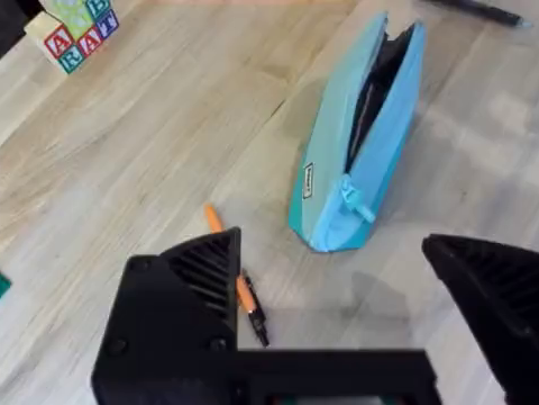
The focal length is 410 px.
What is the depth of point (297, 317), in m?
0.383
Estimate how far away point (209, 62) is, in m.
0.479
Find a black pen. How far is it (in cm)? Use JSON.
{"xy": [514, 21], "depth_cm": 47.0}
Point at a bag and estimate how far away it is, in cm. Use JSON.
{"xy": [357, 186], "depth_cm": 33.9}
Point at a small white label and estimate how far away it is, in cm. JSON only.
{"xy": [309, 167], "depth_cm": 37.5}
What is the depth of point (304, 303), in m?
0.387
